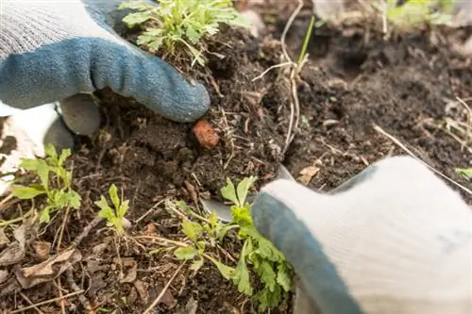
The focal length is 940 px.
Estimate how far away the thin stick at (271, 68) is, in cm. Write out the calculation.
Edge pixels: (251, 80), (293, 61)
Physical size ≈ 2.4 cm
Size in the image = √((293 − 251)² + (80 − 61)²) = 46 px
Depth = focal length × physical size ÷ size in the image = 940 × 2.4 ÷ 46 = 49.0 cm
